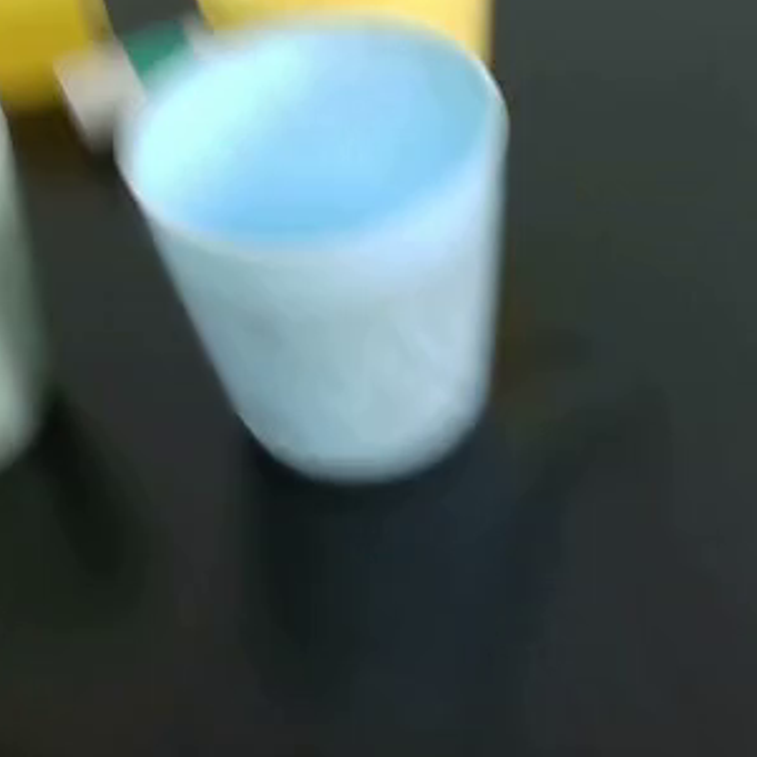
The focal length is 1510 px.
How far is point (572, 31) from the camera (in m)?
0.428
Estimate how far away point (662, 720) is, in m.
0.272
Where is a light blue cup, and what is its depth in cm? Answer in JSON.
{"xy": [313, 167], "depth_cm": 33.7}
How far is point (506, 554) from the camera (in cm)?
29.8
